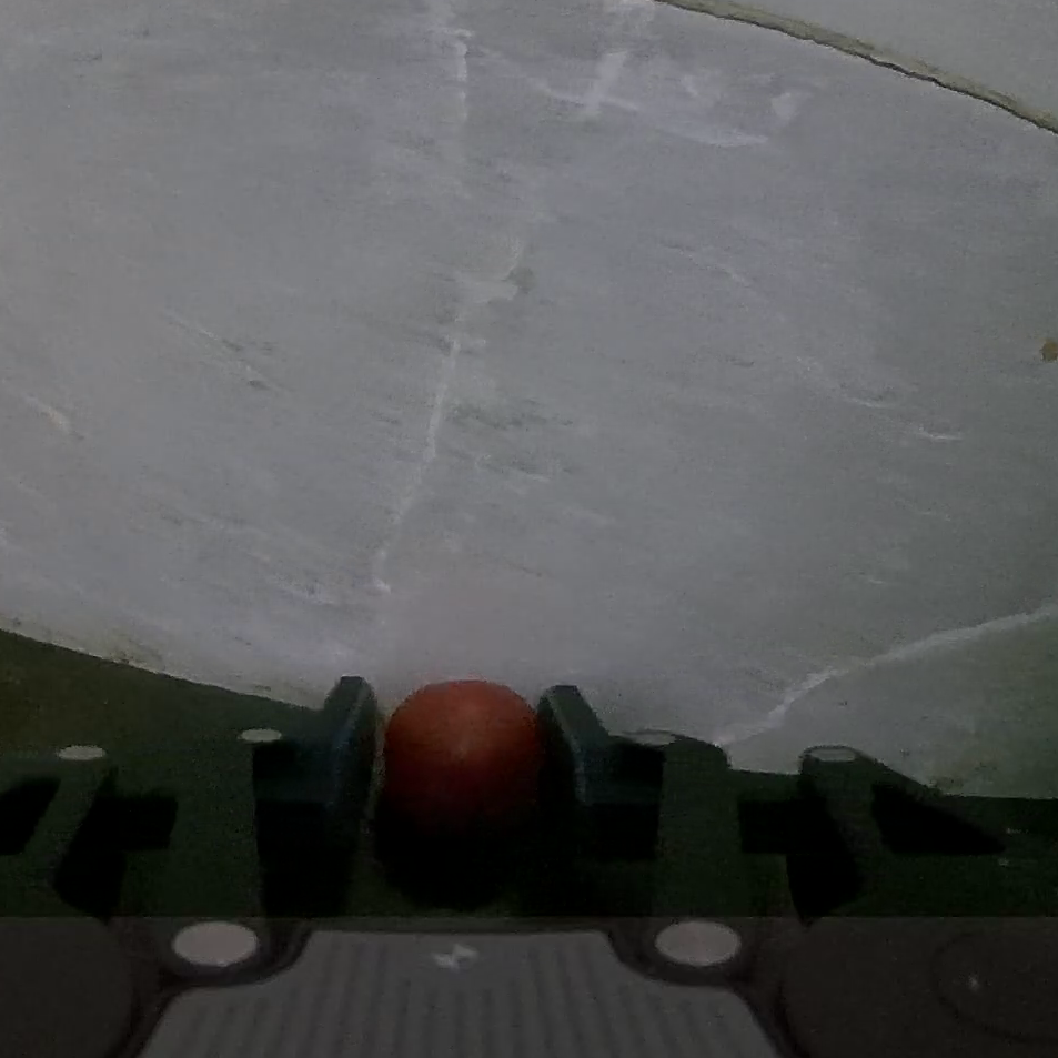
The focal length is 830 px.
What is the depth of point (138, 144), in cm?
10.4
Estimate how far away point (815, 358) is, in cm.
11.2
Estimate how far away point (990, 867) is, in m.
0.063
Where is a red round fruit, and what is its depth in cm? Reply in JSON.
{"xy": [463, 745], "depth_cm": 14.1}
